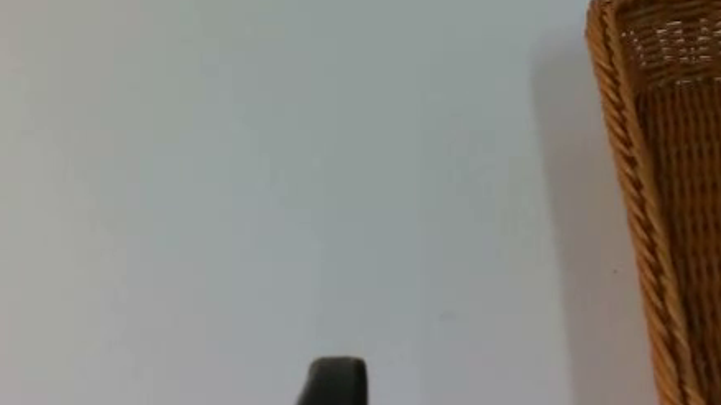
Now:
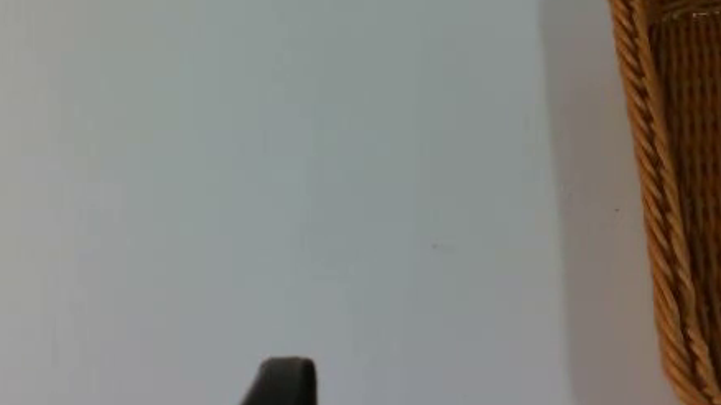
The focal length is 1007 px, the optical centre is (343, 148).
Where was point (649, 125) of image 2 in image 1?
[639, 192]
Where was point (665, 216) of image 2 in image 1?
[659, 278]
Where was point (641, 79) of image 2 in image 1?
[629, 149]
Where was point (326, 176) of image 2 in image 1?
[338, 250]
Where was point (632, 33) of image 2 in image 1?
[619, 106]
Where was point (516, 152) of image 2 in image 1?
[516, 220]
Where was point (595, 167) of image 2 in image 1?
[592, 231]
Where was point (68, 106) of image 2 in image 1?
[91, 193]
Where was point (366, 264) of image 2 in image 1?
[379, 333]
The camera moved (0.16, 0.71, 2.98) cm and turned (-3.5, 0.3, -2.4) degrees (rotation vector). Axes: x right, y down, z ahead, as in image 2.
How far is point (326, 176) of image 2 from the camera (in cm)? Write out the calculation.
In image 1: (338, 250)
Lens distortion: small
Without the rotation = (338, 250) rotated by (3.5, -0.3, 2.4) degrees = (330, 188)
Shift in y = 188 - 176 = 12 px
Pixels from centre = 188 - 148 = 40 px
Depth = (focal length * move down - pixels from centre * move ahead) / shift = (1007 * 0.71 - 40 * 2.98) / 12 = (714.97 - 119.2) / 12 = 595.77 / 12 = 49.6 cm
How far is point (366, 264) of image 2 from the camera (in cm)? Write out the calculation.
In image 1: (379, 333)
Lens distortion: small
Without the rotation = (379, 333) rotated by (3.5, -0.3, 2.4) degrees = (367, 271)
Shift in y = 271 - 264 = 7 px, too small to triangulate
Depth by eye ≈ 46.3 cm
